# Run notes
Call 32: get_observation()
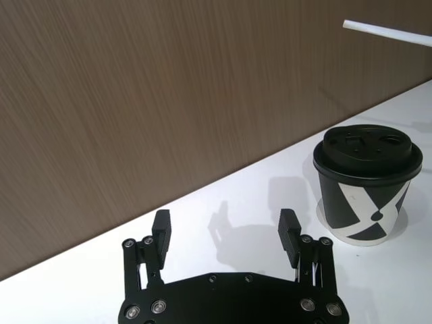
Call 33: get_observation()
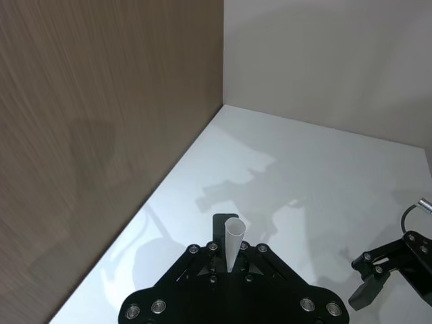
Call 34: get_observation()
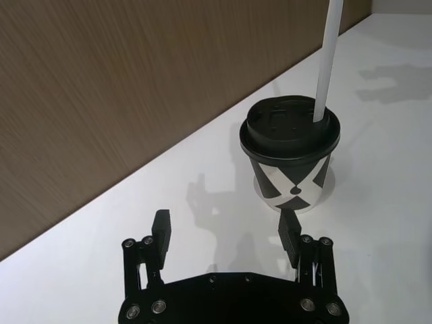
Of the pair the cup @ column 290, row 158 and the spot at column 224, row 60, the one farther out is the spot at column 224, row 60.
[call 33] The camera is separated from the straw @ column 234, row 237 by 0.16 m.
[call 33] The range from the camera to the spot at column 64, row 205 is 0.32 m.
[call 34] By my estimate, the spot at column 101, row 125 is 0.34 m from the camera.
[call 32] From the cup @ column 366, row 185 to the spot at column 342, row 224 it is 0.06 m.
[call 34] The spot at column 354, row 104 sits 0.40 m from the camera.
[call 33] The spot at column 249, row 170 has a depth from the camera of 0.56 m.
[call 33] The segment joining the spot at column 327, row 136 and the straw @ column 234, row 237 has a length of 0.59 m.
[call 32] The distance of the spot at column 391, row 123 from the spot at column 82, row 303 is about 0.54 m.
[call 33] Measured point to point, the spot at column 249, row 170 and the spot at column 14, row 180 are 0.41 m apart.
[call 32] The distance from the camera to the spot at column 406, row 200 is 0.31 m.
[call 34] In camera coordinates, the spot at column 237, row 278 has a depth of 0.12 m.
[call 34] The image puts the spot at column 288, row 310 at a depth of 0.11 m.
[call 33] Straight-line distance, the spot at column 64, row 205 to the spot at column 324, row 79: 0.58 m.
